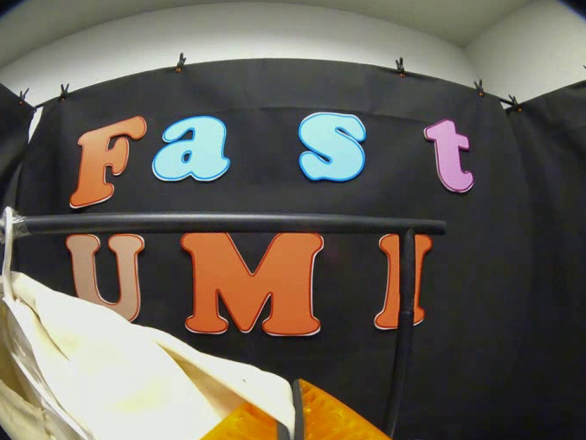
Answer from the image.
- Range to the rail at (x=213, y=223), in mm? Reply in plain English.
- From the lens, the rail at (x=213, y=223) is about 226 mm away.
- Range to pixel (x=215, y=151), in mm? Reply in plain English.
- From the lens, pixel (x=215, y=151) is about 794 mm away.
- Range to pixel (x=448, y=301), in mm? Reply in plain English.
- From the lens, pixel (x=448, y=301) is about 731 mm away.
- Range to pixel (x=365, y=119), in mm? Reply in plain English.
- From the lens, pixel (x=365, y=119) is about 841 mm away.
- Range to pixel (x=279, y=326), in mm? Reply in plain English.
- From the lens, pixel (x=279, y=326) is about 693 mm away.
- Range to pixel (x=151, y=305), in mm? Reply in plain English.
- From the lens, pixel (x=151, y=305) is about 684 mm away.
